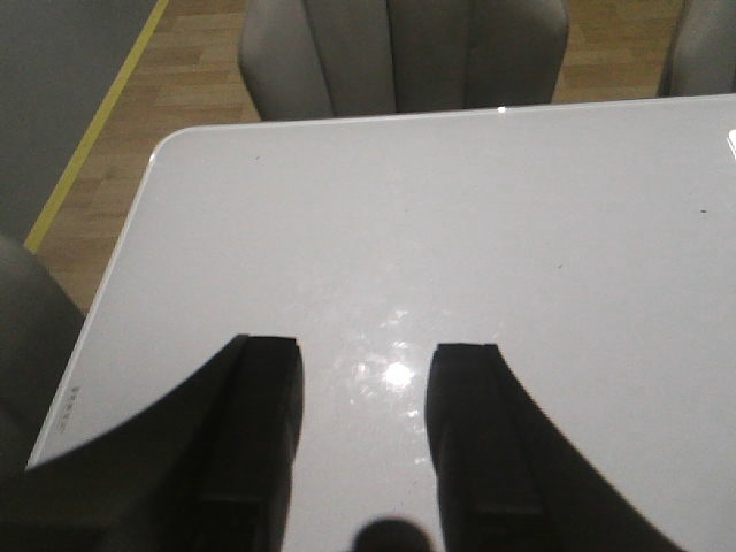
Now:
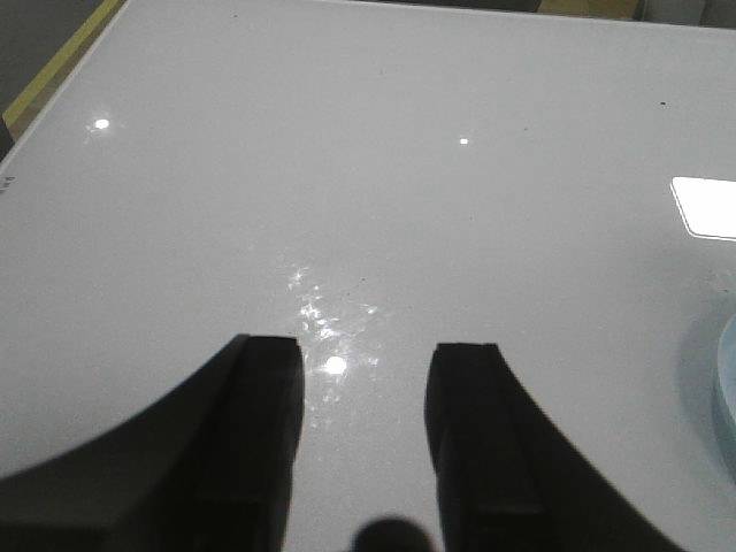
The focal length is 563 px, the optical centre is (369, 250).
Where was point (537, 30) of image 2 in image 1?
[563, 126]
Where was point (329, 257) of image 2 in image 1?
[377, 459]
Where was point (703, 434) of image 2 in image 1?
out of view
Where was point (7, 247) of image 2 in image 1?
hidden
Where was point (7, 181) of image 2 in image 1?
[70, 395]
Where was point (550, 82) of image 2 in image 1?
[582, 196]
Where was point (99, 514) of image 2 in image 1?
on the gripper
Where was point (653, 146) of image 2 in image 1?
[699, 272]
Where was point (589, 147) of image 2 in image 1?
[630, 281]
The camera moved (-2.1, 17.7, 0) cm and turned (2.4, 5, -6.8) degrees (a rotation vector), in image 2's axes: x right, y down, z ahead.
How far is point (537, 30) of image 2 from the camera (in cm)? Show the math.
Same point in image 1: (563, 126)
Lens distortion: small
Without the rotation = (563, 126) rotated by (-2.4, -5, 6.8) degrees = (520, 174)
Disparity in y = 174 - 30 = 144 px
Pixels from centre = 174 - 250 = -76 px
Depth = (focal length * move down - pixels from centre * move ahead) / disparity = (563 * 17.7 - (-76) * 0) / 144 = (9965.1 - 0) / 144 = 9965.1 / 144 = 69.2 cm
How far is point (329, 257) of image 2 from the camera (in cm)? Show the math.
Same point in image 1: (377, 459)
Lens distortion: small
Without the rotation = (377, 459) rotated by (-2.4, -5, 6.8) degrees = (301, 484)
Disparity in y = 484 - 257 = 227 px
Pixels from centre = 484 - 250 = 234 px
Depth = (focal length * move down - pixels from centre * move ahead) / disparity = (563 * 17.7 - 234 * 0) / 227 = (9965.1 - 0) / 227 = 9965.1 / 227 = 43.9 cm
